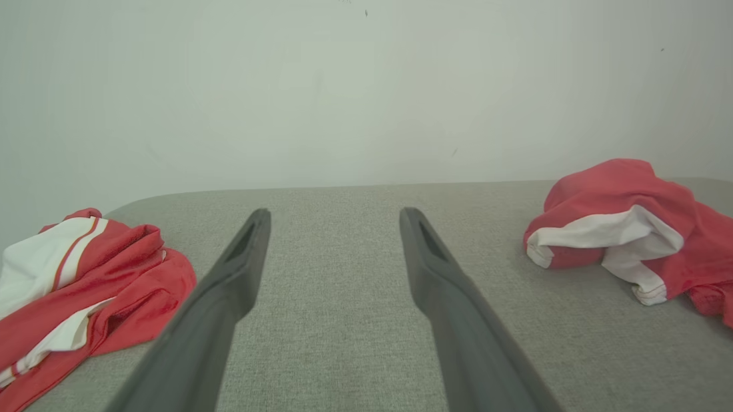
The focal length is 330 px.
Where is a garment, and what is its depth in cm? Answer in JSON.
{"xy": [624, 190], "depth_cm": 24.0}
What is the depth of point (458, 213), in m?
0.388
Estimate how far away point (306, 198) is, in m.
0.443
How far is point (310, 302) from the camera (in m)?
0.268
